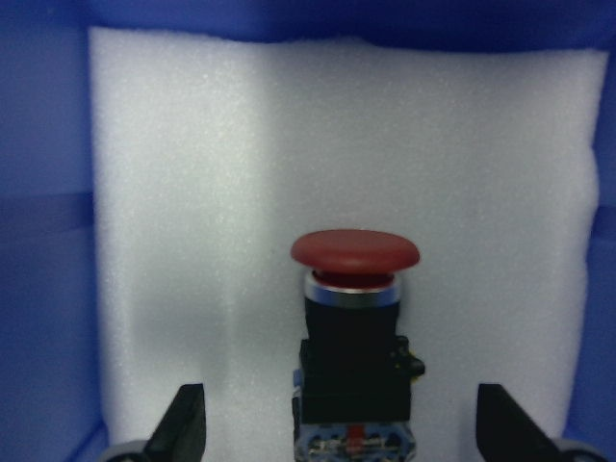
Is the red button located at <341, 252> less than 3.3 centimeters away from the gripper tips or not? No
